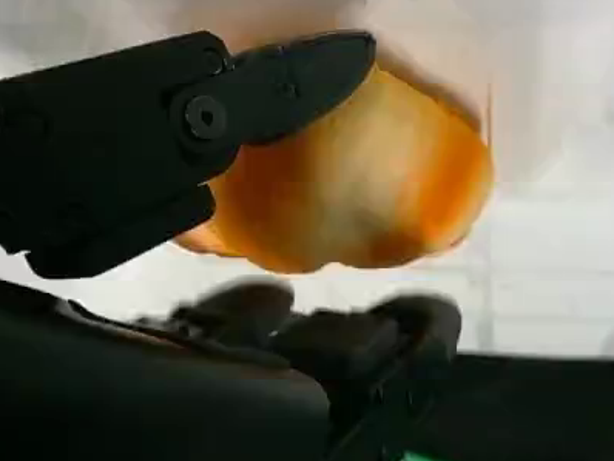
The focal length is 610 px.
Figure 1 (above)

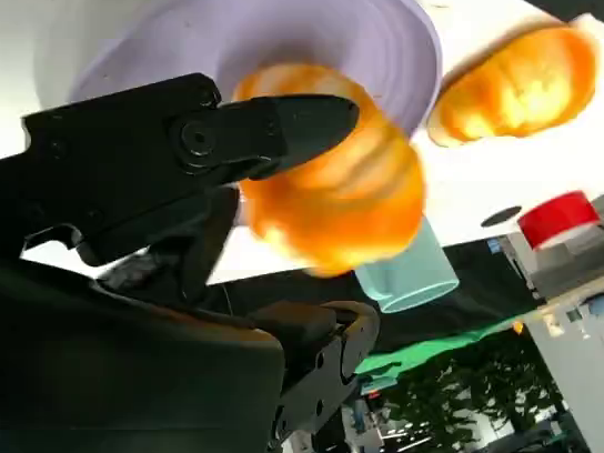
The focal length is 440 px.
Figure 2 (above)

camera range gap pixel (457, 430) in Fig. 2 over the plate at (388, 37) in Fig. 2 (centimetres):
383.5
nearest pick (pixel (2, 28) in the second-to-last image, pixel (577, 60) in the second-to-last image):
pixel (577, 60) in the second-to-last image
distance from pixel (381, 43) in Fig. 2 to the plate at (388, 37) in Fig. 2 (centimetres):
0.7
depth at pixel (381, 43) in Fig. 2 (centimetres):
21.7
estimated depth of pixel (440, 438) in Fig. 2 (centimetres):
404.2
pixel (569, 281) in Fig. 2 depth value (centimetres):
181.4
